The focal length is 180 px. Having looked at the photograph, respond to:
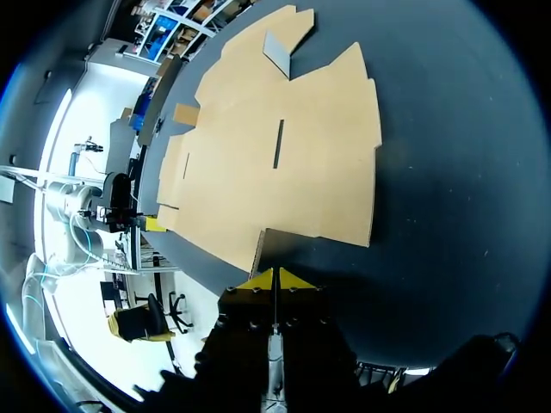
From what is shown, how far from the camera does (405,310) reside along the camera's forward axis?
0.070 metres

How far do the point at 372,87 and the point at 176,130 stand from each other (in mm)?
415

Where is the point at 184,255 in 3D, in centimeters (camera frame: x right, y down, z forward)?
(-13.8, 7.3, 23.8)

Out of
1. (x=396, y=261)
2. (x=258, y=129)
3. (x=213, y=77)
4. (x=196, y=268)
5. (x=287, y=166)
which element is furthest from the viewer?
(x=213, y=77)

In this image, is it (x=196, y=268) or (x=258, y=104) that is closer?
(x=258, y=104)

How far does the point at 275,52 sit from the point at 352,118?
10.4cm

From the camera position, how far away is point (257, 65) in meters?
0.182

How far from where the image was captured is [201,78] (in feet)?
1.043

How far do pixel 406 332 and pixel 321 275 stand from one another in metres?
0.070

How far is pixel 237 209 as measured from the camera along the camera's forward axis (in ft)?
0.544

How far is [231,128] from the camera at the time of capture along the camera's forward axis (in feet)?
0.628

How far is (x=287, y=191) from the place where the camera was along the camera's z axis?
0.431 ft

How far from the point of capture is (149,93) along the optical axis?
1.466m

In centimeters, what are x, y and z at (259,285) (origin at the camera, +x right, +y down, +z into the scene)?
(-0.9, 4.0, 8.7)

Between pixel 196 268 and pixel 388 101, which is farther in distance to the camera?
pixel 196 268

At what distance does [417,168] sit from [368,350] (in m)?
0.115

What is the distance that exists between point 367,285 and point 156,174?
1.741ft

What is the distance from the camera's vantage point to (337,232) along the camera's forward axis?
0.102 m

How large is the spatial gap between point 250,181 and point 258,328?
0.121 metres

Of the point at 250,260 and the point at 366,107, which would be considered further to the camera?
the point at 250,260

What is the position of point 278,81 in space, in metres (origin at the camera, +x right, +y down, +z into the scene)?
(0.001, -0.128, 0.153)

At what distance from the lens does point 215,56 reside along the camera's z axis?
0.303m

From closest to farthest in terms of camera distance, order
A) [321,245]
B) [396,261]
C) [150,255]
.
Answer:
[396,261] → [321,245] → [150,255]
